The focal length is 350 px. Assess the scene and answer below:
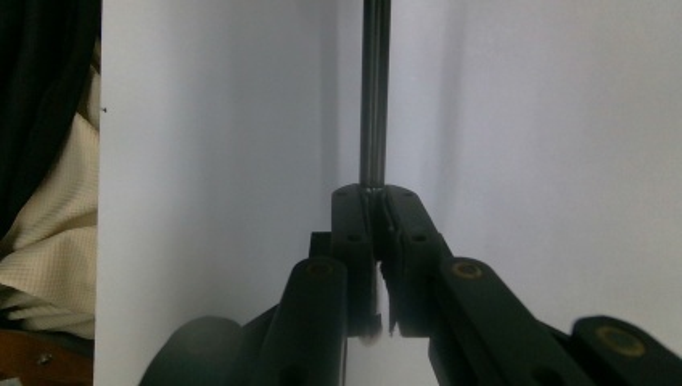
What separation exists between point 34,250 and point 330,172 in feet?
0.648

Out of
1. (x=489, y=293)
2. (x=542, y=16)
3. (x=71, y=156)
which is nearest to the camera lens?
(x=489, y=293)

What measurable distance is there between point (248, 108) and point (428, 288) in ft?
0.383

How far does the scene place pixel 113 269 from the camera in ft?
0.538

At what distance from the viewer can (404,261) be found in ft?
0.240

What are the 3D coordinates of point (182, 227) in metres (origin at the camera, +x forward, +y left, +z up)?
(0.161, 0.073, -0.016)

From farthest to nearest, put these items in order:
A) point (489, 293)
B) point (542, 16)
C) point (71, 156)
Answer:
point (71, 156), point (542, 16), point (489, 293)

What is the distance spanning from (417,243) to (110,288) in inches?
6.29

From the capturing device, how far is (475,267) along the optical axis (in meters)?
0.070

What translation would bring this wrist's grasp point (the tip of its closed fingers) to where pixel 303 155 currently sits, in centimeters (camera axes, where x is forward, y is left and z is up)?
(4.4, 2.6, 2.3)

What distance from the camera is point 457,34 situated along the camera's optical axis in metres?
0.150

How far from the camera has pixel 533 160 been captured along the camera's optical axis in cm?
15.4

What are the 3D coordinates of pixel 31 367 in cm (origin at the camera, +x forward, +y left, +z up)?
(25.4, 22.6, -12.8)

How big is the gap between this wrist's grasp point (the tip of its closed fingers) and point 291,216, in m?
0.057

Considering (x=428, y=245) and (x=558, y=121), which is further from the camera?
(x=558, y=121)

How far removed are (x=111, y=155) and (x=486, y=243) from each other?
176 millimetres

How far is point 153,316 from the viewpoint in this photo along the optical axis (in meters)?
0.166

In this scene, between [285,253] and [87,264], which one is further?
[87,264]

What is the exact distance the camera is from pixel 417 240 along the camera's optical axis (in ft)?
0.245

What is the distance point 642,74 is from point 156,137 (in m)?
0.215

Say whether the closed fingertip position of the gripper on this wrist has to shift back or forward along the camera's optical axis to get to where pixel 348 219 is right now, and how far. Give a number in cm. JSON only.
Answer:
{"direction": "back", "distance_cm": 2.9}

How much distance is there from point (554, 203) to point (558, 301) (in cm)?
4.6

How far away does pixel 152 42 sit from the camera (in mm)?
154

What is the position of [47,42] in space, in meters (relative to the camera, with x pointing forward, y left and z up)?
(0.206, 0.174, 0.089)

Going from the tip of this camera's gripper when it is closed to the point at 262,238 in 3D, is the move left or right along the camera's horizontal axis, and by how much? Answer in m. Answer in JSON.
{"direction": "left", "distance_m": 0.044}

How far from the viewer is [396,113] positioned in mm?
154

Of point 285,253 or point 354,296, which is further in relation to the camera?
point 285,253
